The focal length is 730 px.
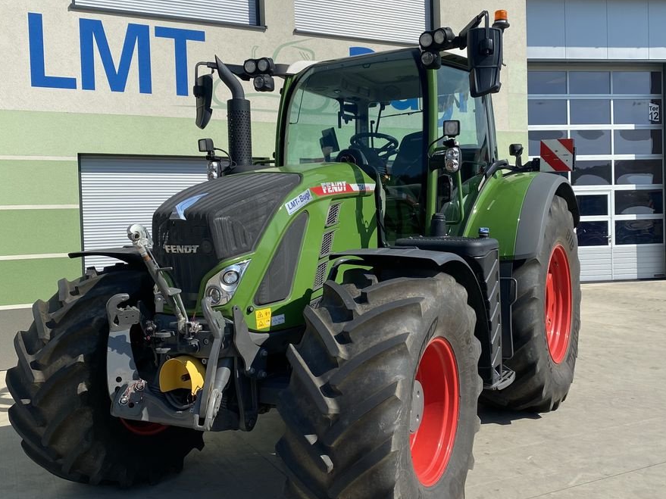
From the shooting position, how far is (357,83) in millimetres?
4583

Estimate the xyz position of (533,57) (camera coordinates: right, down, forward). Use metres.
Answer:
(3.43, -3.28, 12.32)

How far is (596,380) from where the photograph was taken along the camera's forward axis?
231 inches

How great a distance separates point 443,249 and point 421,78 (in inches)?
45.5

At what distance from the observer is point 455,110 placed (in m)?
4.72

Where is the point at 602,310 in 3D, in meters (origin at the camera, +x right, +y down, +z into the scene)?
(3.62, 0.82, 9.66)

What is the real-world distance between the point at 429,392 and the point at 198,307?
1.18 metres

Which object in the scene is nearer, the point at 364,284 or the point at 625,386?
the point at 364,284

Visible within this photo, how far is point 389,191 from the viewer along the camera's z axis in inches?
173

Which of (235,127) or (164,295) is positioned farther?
(235,127)

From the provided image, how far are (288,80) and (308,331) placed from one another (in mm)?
2411

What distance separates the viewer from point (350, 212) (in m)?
3.93

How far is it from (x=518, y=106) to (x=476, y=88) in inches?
287

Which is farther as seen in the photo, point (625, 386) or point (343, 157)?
point (625, 386)

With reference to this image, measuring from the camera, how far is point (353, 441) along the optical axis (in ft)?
8.95

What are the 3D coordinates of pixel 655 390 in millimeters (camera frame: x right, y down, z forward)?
(2470, 1078, 5491)

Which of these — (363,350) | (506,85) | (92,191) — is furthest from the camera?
(506,85)

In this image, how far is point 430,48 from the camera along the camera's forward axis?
13.4 feet

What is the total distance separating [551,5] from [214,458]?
10.5 m

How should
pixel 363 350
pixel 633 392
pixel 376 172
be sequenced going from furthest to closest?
pixel 633 392 → pixel 376 172 → pixel 363 350

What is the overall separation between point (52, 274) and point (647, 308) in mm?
7449

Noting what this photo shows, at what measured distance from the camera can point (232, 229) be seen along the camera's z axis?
3.34 meters

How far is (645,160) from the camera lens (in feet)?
43.1
